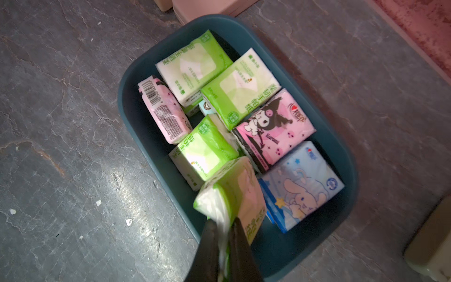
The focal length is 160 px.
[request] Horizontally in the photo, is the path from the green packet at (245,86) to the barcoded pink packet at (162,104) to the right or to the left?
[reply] Left.
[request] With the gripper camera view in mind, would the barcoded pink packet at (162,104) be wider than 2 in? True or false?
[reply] False.
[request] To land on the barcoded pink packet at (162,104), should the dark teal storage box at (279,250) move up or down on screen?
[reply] Up.
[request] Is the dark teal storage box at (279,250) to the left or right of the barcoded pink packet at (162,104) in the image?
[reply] Right.
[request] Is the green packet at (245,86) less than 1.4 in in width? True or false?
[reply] False.
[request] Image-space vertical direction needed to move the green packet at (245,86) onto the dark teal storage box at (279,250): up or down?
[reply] Down.
